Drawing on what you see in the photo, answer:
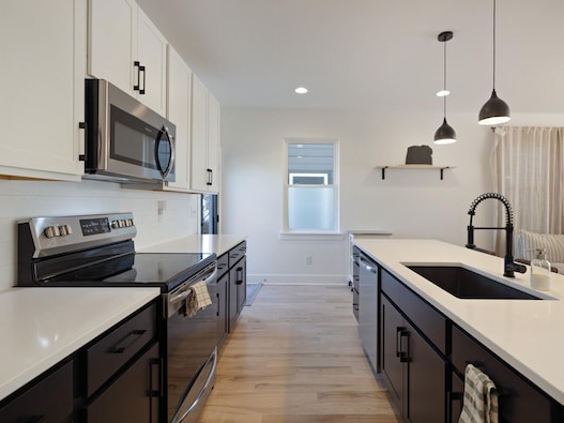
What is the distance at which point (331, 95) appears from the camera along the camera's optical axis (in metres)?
3.79

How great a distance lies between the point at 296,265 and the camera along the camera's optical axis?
4.49 metres

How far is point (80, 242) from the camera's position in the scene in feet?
5.07

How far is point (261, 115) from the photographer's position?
446 centimetres

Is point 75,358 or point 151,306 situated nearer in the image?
point 75,358

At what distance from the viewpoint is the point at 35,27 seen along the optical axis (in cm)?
105

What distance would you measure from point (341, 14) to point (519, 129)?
3.73m

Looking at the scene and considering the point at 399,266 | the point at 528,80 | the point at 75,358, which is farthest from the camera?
the point at 528,80

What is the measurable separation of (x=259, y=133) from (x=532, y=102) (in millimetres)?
3801

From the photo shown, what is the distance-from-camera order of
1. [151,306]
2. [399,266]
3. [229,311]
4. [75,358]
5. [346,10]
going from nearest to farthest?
[75,358]
[151,306]
[399,266]
[346,10]
[229,311]

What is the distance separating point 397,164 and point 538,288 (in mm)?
3412

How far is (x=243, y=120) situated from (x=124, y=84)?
3008 mm

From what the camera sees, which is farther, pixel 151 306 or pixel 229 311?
pixel 229 311

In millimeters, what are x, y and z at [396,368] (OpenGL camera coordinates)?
(626, -851, -1571)

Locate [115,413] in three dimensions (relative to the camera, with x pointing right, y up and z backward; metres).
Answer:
(-0.52, -0.63, -0.99)

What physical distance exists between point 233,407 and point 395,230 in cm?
339

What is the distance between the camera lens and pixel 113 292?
1203 millimetres

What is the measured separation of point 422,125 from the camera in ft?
14.1

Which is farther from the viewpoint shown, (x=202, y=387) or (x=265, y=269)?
(x=265, y=269)

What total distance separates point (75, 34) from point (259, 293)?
3313 millimetres

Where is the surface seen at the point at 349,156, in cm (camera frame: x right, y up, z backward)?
(104, 83, -440)

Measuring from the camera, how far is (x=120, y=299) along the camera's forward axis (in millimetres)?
1121

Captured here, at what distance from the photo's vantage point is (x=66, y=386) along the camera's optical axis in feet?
2.63
